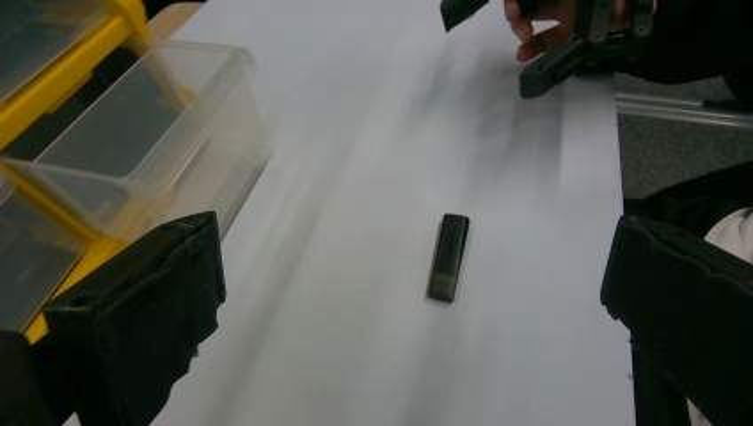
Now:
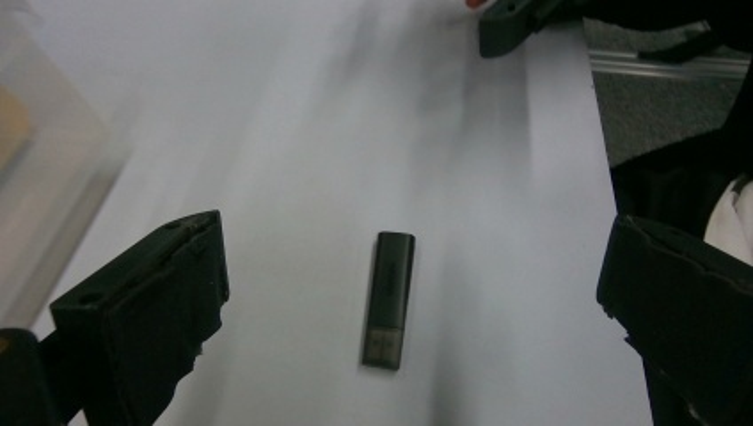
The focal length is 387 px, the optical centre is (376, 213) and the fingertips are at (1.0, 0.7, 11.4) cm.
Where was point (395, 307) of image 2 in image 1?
[453, 261]
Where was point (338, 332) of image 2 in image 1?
[412, 276]
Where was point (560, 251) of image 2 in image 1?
[575, 238]
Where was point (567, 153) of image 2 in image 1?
[589, 171]
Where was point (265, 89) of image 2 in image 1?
[365, 114]
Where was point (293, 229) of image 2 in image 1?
[383, 210]
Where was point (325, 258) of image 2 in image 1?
[405, 229]
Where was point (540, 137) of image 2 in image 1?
[569, 159]
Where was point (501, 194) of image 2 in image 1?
[534, 197]
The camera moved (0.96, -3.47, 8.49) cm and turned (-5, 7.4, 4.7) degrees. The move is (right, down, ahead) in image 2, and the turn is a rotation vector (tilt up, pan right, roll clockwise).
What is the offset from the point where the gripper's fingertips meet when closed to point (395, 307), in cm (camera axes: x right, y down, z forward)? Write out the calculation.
Same point in image 1: (453, 261)
Lens distortion: small
With the camera's turn undone = (453, 261) rotated by (5, -7.4, -4.7) degrees = (404, 222)
Shift in y = 222 − 307 = -85 px
Pixels from centre = 222 − 213 = 9 px
Depth = (focal length × move down − pixels from centre × move ahead) ÷ shift = (387 × (-3.47) − 9 × 8.49) ÷ (-85) = (-1342.89 − 76.41) ÷ (-85) = -1419.3 ÷ (-85) = 16.7 cm
Right of the camera = (x − centre x) × depth ÷ focal length = (395 − 376) × 16.7 ÷ 387 = 0.8 cm
Down from the camera = (y − centre y) × depth ÷ focal length = (307 − 213) × 16.7 ÷ 387 = 4.1 cm
Offset = (right, down, depth) − fingertips = (0.8, 4.1, 16.7) − (1.0, 0.7, 11.4) = (-0.2, 3.4, 5.3) cm
If I closed now, would that point be between the fingertips? no
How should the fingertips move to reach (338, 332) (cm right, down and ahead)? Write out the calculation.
Same point in image 1: (412, 276)
Lens distortion: small
With the camera's turn undone = (412, 276) rotated by (5, -7.4, -4.7) degrees = (365, 240)
Shift in y = 240 − 332 = -92 px
Pixels from centre = 240 − 213 = 27 px
Depth = (focal length × move down − pixels from centre × move ahead) ÷ shift = (387 × (-3.47) − 27 × 8.49) ÷ (-92) = (-1342.89 − 229.23) ÷ (-92) = -1572.12 ÷ (-92) = 17.1 cm
Right of the camera = (x − centre x) × depth ÷ focal length = (338 − 376) × 17.1 ÷ 387 = -1.7 cm
Down from the camera = (y − centre y) × depth ÷ focal length = (332 − 213) × 17.1 ÷ 387 = 5.3 cm
Offset = (right, down, depth) − fingertips = (-1.7, 5.3, 17.1) − (1.0, 0.7, 11.4) = (-2.7, 4.6, 5.7) cm
If I closed now, would that point be between the fingertips? no
